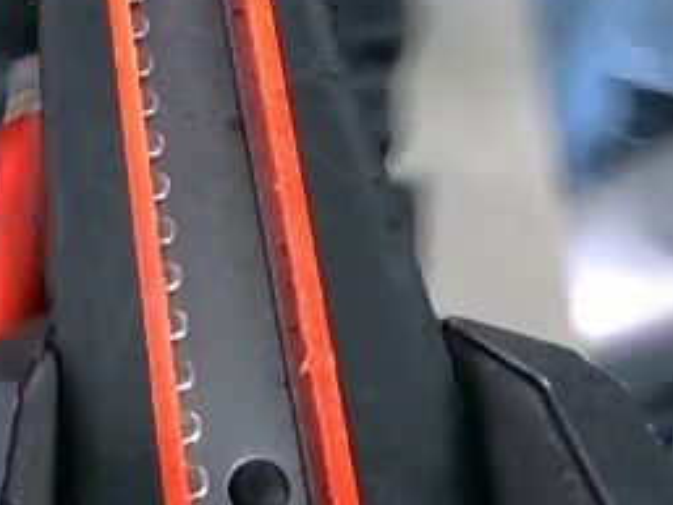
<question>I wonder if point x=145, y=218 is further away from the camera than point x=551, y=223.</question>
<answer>no</answer>
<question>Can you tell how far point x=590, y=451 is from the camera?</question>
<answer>7.1 cm</answer>
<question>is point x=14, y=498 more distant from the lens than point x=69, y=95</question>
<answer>no</answer>
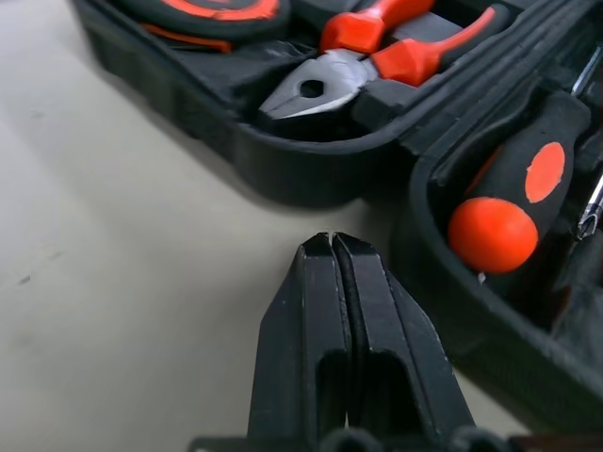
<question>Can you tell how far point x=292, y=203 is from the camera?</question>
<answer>11.1 cm</answer>
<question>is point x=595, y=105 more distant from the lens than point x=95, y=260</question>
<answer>yes</answer>
